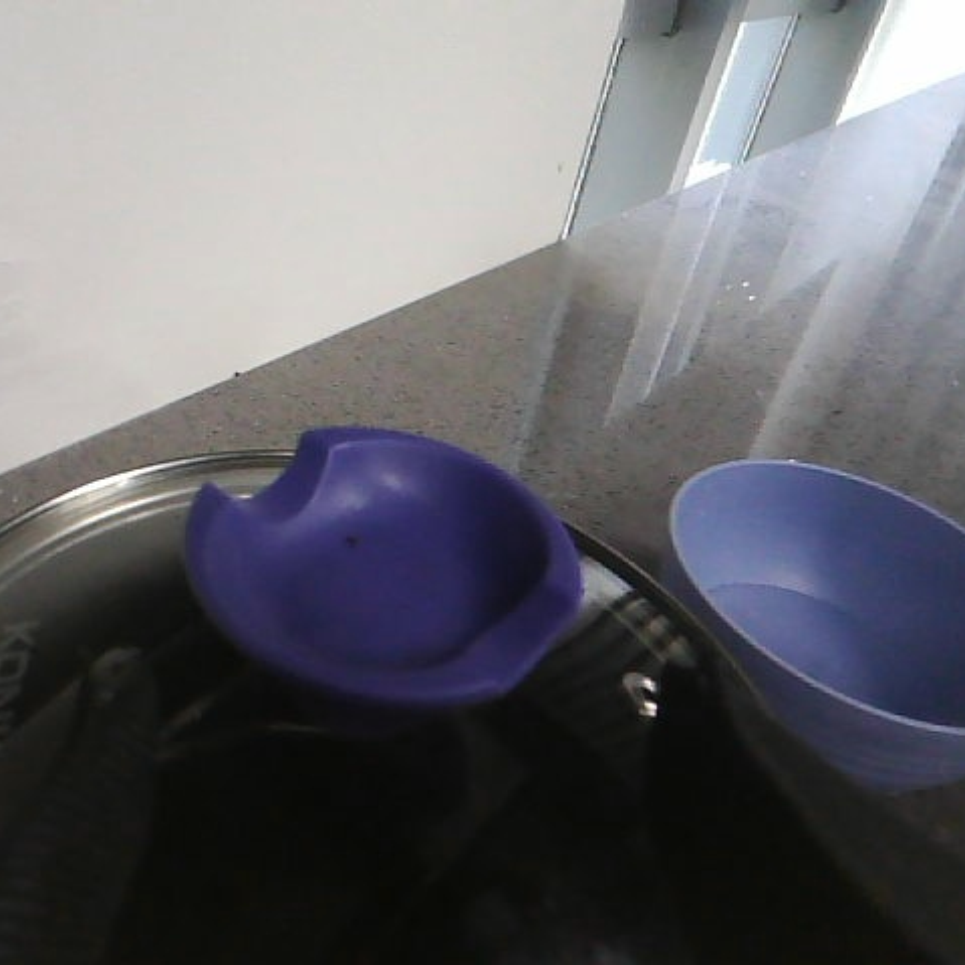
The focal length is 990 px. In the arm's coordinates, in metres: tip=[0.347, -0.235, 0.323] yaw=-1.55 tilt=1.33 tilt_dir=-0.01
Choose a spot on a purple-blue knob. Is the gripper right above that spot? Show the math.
Purple-blue knob: at (381, 575)
Going straight down, the gripper lands: below the picture
Gap right in the picture ≈ -0.002 m
Gap up in the picture ≈ 0.041 m
Picture right, in the arm's axes = (cos(yaw), sin(yaw)) = (cos(-1.55), sin(-1.55)) = (0.021, -1.000)
Picture up, in the arm's axes = (-sin(yaw), cos(yaw)) = (1.000, 0.021)
Move = gap right × picture right + gap up × picture up = -0.002 × (0.021, -1.000) + 0.041 × (1.000, 0.021) = (0.041, 0.003) m
Target = tip + move = (0.347, -0.235) + (0.041, 0.003) = (0.388, -0.232) m
Length of the move = √(0.041² + 0.003²) = 0.041 m
Lined up (within 0.02 m)? 0.041 ≥ 0.02, so no
